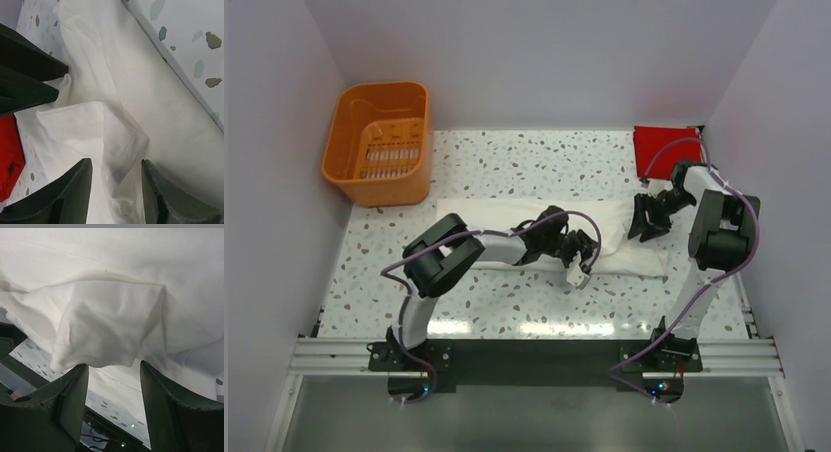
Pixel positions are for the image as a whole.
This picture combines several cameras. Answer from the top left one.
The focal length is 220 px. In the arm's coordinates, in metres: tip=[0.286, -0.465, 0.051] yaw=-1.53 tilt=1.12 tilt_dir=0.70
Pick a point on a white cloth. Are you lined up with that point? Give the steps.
White cloth: at (113, 74)
Where the gripper would land if lowered straight down: (130, 161)
Gap right in the picture ≈ -0.021 m
Gap up in the picture ≈ 0.063 m
Picture right, in the arm's axes = (cos(yaw), sin(yaw)) = (cos(-1.53), sin(-1.53)) = (0.041, -0.999)
Picture up, in the arm's axes = (-sin(yaw), cos(yaw)) = (0.999, 0.041)
Move = gap right × picture right + gap up × picture up = -0.021 × (0.041, -0.999) + 0.063 × (0.999, 0.041) = (0.062, 0.024) m
Goal = tip + move = (0.286, -0.465) + (0.062, 0.024) = (0.348, -0.441) m
Distance to move = √(0.062² + 0.024²) = 0.066 m
Lined up (within 0.02 m)? 0.066 ≥ 0.02, so no
